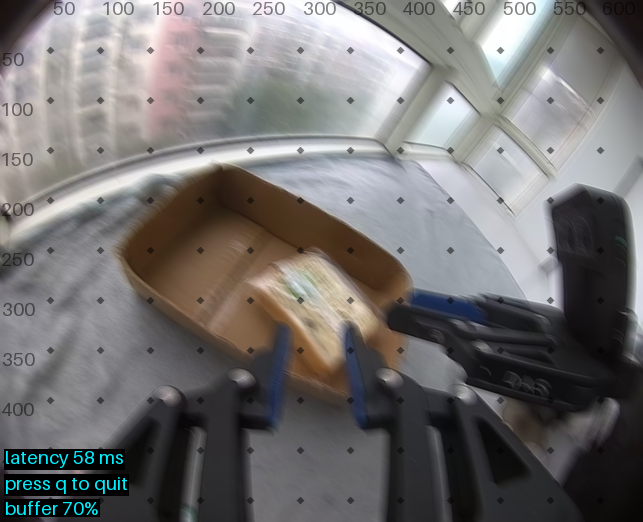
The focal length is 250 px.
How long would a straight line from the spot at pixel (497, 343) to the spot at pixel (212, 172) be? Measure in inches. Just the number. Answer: 11.5
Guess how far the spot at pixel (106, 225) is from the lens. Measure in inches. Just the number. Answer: 8.2
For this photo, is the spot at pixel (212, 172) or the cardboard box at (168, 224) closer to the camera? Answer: cardboard box at (168, 224)
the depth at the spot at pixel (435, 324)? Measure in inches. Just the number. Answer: 4.7
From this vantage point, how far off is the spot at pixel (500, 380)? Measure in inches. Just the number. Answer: 2.9
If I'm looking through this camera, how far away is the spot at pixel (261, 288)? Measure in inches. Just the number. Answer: 8.5
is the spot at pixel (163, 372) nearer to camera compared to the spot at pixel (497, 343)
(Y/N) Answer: N
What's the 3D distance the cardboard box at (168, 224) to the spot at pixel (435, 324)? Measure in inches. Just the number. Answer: 9.5
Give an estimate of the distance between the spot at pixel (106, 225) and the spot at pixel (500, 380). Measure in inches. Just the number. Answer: 14.2
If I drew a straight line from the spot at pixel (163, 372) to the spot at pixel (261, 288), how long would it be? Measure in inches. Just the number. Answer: 4.7
